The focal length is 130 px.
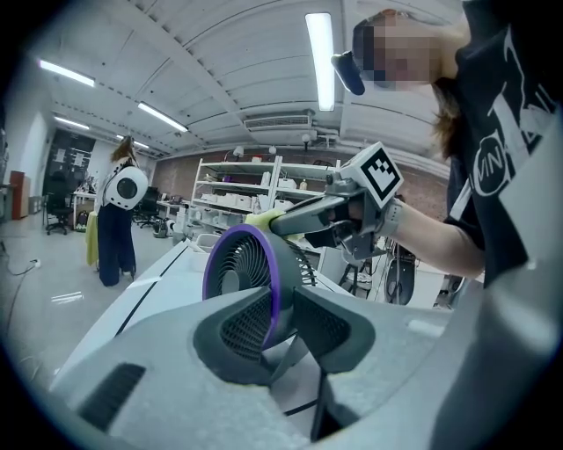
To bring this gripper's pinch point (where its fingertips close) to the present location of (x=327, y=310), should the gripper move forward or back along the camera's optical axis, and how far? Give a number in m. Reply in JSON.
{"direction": "back", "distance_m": 0.032}

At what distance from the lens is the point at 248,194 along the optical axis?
2930 millimetres

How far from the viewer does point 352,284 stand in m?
1.35

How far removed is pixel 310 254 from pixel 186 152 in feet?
16.54

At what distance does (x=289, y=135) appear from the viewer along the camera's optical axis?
233.2cm

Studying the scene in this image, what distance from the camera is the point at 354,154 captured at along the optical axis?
2.33 m

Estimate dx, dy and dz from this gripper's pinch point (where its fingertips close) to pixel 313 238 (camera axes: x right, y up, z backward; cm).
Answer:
(4.6, 2.3, -11.5)

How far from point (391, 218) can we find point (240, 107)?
3027 millimetres

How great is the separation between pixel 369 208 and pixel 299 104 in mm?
2496

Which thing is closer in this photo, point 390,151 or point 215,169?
point 390,151

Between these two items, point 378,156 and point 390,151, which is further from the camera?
point 390,151

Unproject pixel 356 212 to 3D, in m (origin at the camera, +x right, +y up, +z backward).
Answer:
(0.100, 0.012, -0.166)

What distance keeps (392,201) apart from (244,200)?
2.33m

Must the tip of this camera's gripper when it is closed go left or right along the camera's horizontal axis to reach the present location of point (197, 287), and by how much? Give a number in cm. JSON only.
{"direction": "left", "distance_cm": 22.1}

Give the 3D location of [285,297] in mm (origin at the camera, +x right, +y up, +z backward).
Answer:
(2, -59, -95)

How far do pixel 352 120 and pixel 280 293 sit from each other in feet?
9.35

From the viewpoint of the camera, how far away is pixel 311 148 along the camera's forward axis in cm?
256.6

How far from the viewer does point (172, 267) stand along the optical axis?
0.32 meters

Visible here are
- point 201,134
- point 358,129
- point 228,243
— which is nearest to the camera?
point 228,243

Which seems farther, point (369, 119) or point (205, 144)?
point (205, 144)

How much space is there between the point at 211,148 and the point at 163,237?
2.74 meters

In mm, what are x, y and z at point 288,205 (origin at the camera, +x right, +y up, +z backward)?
(104, 255, -2100)

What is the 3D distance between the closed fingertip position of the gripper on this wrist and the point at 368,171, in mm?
155

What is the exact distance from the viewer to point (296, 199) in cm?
266.9

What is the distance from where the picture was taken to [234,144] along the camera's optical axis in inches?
123.61

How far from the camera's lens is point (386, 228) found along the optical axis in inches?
6.85

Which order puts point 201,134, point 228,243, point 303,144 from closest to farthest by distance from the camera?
point 228,243 < point 303,144 < point 201,134
